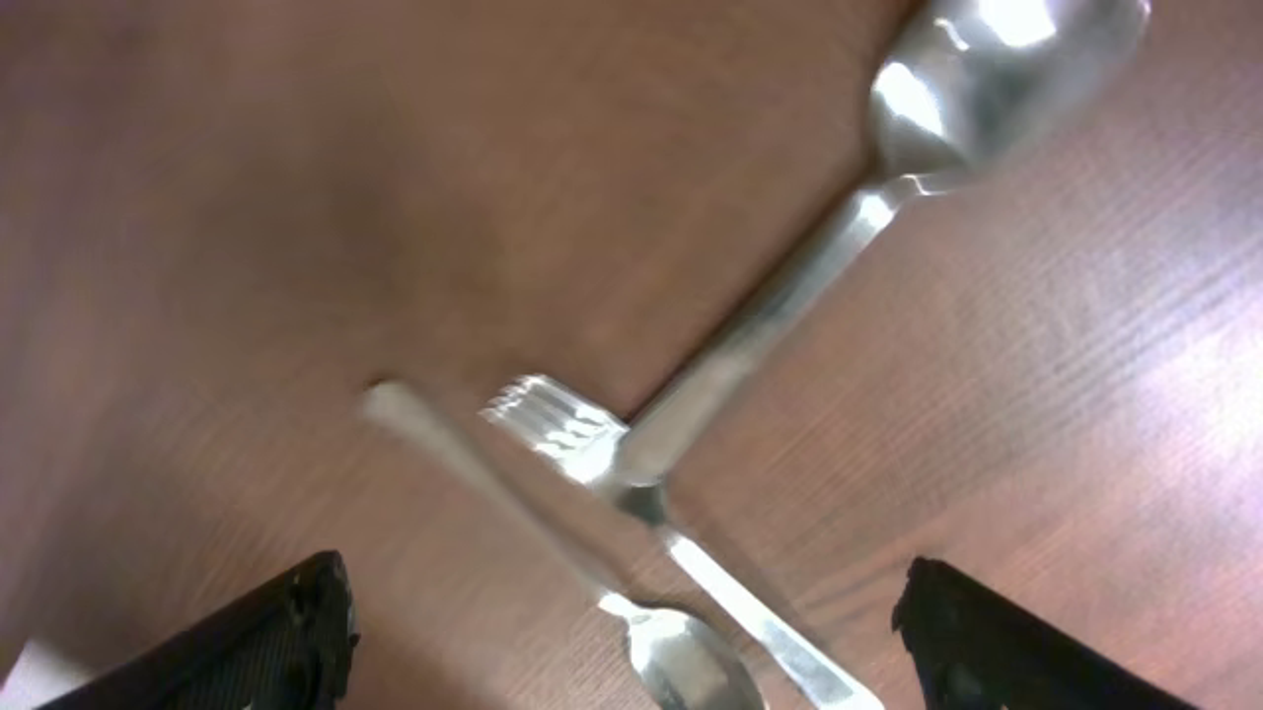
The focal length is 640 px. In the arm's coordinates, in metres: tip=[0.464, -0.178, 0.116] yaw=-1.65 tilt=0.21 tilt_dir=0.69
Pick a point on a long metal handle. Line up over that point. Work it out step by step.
Long metal handle: pixel (668, 426)
Spot straight below the gripper: (681, 354)
Offset right in the picture ≈ -0.004 m
Offset up in the picture ≈ -0.027 m
Picture right, in the arm's axes = (cos(yaw), sin(yaw)) = (cos(-1.65), sin(-1.65)) = (-0.079, -0.997)
Picture up, in the arm's axes = (-sin(yaw), cos(yaw)) = (0.997, -0.079)
Move = offset right * picture right + offset up * picture up = -0.004 * (-0.079, -0.997) + (-0.027) * (0.997, -0.079) = (-0.027, 0.006) m
New position = tip + move = (0.464, -0.178) + (-0.027, 0.006) = (0.437, -0.172) m
Distance to move = sqrt((-0.027)^2 + 0.006^2) = 0.028 m
Lined up before the move (within 0.02 m)? 0.028 >= 0.02, so no
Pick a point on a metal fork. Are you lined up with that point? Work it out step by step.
Metal fork: pixel (573, 432)
Spot straight below the gripper: (681, 354)
Offset right in the picture ≈ -0.038 m
Offset up in the picture ≈ -0.032 m
Picture right, in the arm's axes = (cos(yaw), sin(yaw)) = (cos(-1.65), sin(-1.65)) = (-0.079, -0.997)
Picture up, in the arm's axes = (-sin(yaw), cos(yaw)) = (0.997, -0.079)
Move = offset right * picture right + offset up * picture up = -0.038 * (-0.079, -0.997) + (-0.032) * (0.997, -0.079) = (-0.029, 0.040) m
New position = tip + move = (0.464, -0.178) + (-0.029, 0.040) = (0.435, -0.138) m
Distance to move = sqrt((-0.029)^2 + 0.040^2) = 0.049 m
Lined up (within 0.02 m)? 0.049 >= 0.02, so no
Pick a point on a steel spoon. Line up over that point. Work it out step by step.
Steel spoon: pixel (691, 669)
Spot straight below the gripper: (681, 354)
Offset right in the picture ≈ 0.009 m
Offset up in the picture ≈ -0.129 m
Picture right, in the arm's axes = (cos(yaw), sin(yaw)) = (cos(-1.65), sin(-1.65)) = (-0.079, -0.997)
Picture up, in the arm's axes = (-sin(yaw), cos(yaw)) = (0.997, -0.079)
Move = offset right * picture right + offset up * picture up = 0.009 * (-0.079, -0.997) + (-0.129) * (0.997, -0.079) = (-0.129, 0.001) m
New position = tip + move = (0.464, -0.178) + (-0.129, 0.001) = (0.335, -0.177) m
Distance to move = sqrt((-0.129)^2 + 0.001^2) = 0.129 m
Lined up before the move (within 0.02 m)? 0.129 >= 0.02, so no
